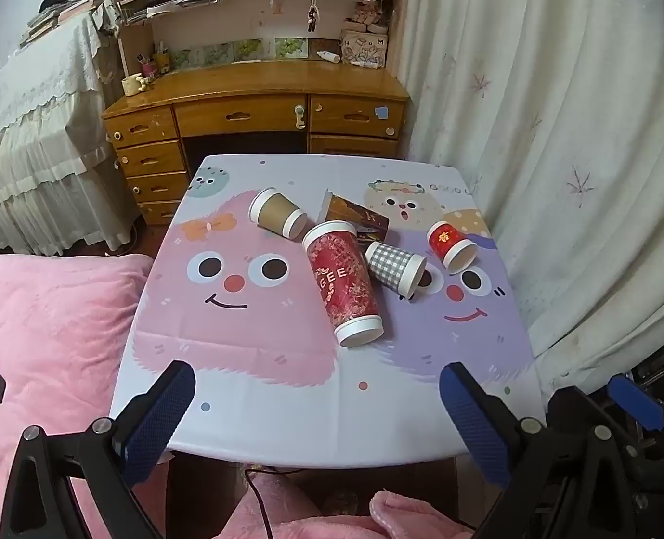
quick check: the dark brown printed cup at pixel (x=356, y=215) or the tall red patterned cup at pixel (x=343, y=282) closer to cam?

The tall red patterned cup.

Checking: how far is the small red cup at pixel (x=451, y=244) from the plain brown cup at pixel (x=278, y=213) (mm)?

322mm.

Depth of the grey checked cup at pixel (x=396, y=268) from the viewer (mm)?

456mm.

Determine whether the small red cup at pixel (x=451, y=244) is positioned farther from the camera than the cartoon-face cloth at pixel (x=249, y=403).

Yes.

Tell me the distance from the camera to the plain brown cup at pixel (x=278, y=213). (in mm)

525mm.

